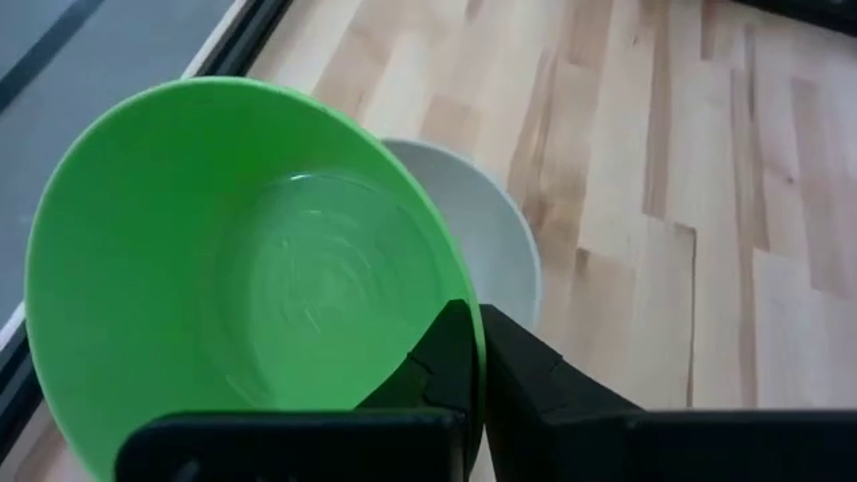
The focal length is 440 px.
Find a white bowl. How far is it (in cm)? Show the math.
Position in the image: (489, 228)
Edges: (432, 144), (537, 319)
Apparent size = sqrt((537 - 432)^2 + (319 - 144)^2) = 204 px
Physical size: about 10.7 cm
Distance = focal length * physical size / apparent size = 440 * 10.7 / 204 = 23.1 cm
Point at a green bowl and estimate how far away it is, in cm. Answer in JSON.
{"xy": [245, 267], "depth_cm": 14.2}
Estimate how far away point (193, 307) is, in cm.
14.2
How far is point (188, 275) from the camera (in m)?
0.140
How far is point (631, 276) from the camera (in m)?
0.305
